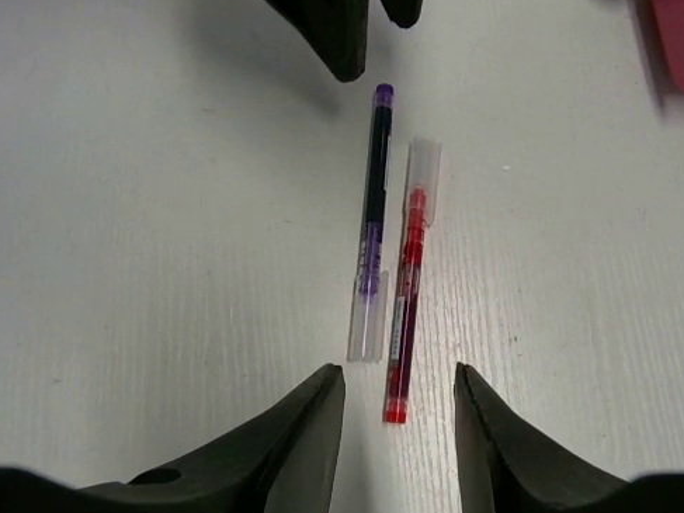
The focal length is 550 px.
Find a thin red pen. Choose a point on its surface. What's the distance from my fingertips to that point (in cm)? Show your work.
Where the fingertips would meet: at (398, 378), depth ≈ 14.9 cm
Thin red pen: at (423, 174), depth ≈ 27.6 cm
Forward = object depth - fingertip depth = 27.6 - 14.9 = 12.7 cm
Right of the fingertips ≈ 0.7 cm
Down from the fingertips ≈ -8.8 cm
Total distance = √(forward² + right² + down²) = √(12.7² + 0.7² + (-8.8)²) = 15.5 cm
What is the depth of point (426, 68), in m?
0.293
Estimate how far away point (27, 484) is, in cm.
3.6
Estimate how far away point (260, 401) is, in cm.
24.7
